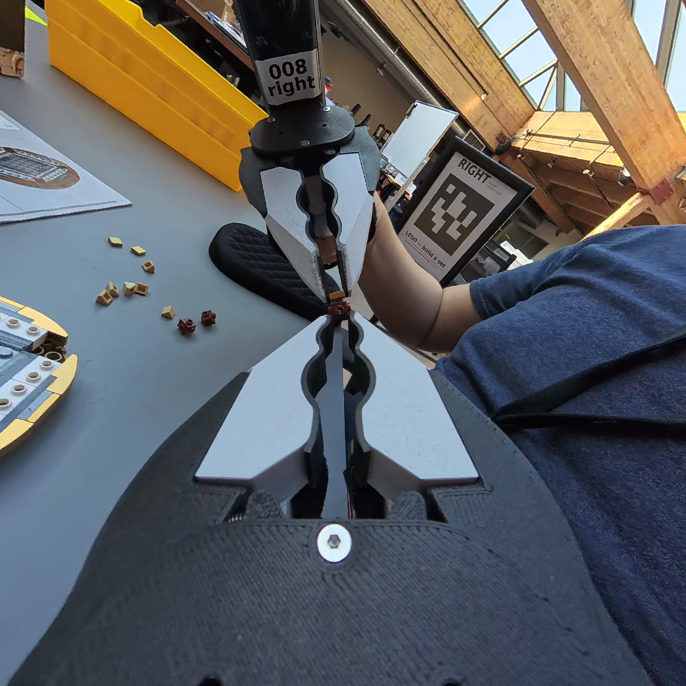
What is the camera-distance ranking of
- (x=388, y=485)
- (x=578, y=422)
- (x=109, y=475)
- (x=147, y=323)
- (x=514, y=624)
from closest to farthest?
(x=514, y=624) → (x=388, y=485) → (x=109, y=475) → (x=578, y=422) → (x=147, y=323)

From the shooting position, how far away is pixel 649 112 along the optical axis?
3.544m

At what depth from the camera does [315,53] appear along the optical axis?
179 millimetres

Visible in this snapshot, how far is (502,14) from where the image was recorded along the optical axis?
478.7 centimetres

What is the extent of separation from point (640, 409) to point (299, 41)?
11.66 inches

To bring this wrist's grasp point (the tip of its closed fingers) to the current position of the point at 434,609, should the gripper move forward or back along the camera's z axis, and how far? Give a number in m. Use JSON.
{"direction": "back", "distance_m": 0.110}

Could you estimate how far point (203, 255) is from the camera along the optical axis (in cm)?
31.3

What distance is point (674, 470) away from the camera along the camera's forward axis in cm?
14.3

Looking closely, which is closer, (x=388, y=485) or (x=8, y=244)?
(x=388, y=485)

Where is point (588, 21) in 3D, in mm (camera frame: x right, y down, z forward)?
(2636, -3450, 3093)

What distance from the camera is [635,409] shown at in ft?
0.557

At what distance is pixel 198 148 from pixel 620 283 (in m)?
0.553

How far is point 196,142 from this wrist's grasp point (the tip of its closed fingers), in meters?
0.461

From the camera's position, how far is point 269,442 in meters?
0.072

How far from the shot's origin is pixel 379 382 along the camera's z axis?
0.091 m

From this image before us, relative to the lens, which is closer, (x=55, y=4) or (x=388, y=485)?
(x=388, y=485)

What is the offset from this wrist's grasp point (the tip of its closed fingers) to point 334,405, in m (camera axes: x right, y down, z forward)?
(-0.008, 0.075, 0.127)

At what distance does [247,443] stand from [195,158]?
0.533 metres

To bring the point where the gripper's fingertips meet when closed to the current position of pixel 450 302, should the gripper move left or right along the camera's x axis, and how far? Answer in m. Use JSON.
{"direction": "right", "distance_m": 0.149}

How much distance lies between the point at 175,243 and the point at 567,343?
0.367 m

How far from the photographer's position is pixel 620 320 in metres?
0.213

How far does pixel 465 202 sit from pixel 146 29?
71.8cm

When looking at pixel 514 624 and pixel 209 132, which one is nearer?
pixel 514 624

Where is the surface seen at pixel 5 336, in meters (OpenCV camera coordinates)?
(-0.165, -0.003, 0.140)

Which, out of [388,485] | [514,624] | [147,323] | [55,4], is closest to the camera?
[514,624]

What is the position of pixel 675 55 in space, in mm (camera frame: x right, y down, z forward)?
(4578, -3954, 3959)

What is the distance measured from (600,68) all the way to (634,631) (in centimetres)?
538.9
